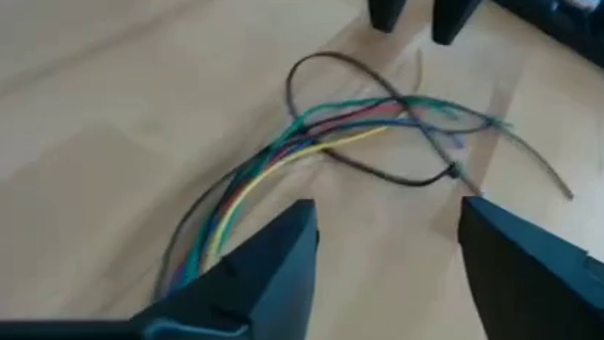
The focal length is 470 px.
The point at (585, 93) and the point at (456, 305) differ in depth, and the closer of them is the point at (456, 305).
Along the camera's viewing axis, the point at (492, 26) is 40.8 centimeters out.
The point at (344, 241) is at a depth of 22.4 centimeters.
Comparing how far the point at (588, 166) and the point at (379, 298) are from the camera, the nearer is the point at (379, 298).
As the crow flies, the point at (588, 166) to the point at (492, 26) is 16.0 centimeters.
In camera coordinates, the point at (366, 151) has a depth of 26.6 centimeters.
